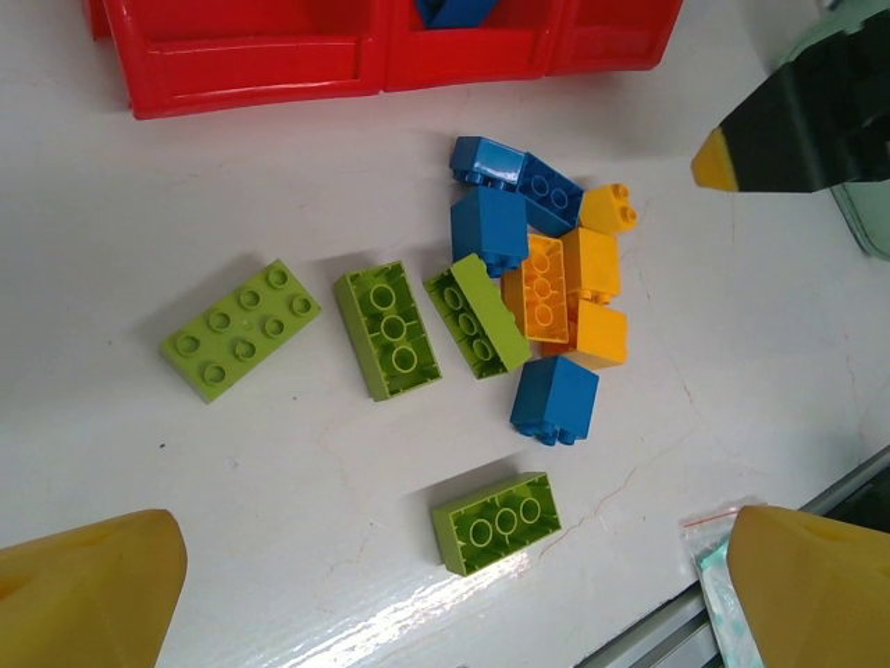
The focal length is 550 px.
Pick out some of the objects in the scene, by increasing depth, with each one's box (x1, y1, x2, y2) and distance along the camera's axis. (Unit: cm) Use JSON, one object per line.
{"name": "red plastic bin", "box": [104, 0, 389, 118], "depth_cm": 21.8}
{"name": "green toy brick", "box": [160, 260, 321, 402], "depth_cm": 22.7}
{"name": "green toy brick", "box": [334, 262, 441, 401], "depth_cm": 26.4}
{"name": "green toy brick", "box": [432, 473, 562, 576], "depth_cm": 27.6}
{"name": "green toy brick", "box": [424, 255, 533, 379], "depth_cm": 28.0}
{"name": "blue toy brick", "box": [510, 356, 599, 445], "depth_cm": 29.4}
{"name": "blue toy brick", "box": [451, 188, 528, 278], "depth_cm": 29.6}
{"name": "blue toy brick", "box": [449, 136, 526, 191], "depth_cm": 30.1}
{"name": "orange toy brick", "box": [502, 234, 569, 344], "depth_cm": 31.4}
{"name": "red plastic bin", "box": [385, 0, 565, 90], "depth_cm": 31.7}
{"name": "orange toy brick", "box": [542, 301, 629, 370], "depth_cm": 31.9}
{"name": "orange toy brick", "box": [560, 228, 622, 308], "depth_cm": 32.8}
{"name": "blue toy brick", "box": [516, 153, 584, 237], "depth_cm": 34.6}
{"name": "orange toy brick", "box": [578, 184, 638, 235], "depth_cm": 35.0}
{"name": "red plastic bin", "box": [548, 0, 681, 74], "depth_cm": 35.1}
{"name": "clear plastic bag", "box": [681, 497, 763, 668], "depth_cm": 37.2}

